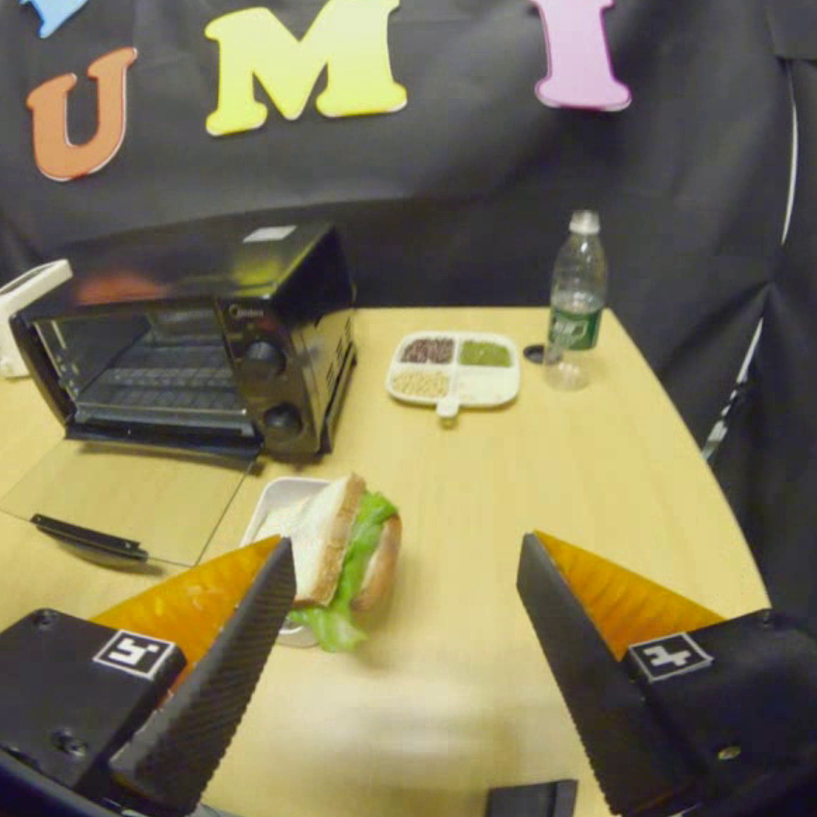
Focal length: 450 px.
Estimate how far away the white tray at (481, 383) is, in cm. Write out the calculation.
True size ≈ 16.0 cm
Edges: (386, 374), (520, 374)
Size in the image = 520 - 386 = 134 px
Depth = focal length × true size / size in the image = 450 × 16.0 / 134 = 53.7 cm
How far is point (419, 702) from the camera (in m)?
0.222
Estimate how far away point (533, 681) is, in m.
0.229
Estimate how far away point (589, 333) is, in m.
0.485
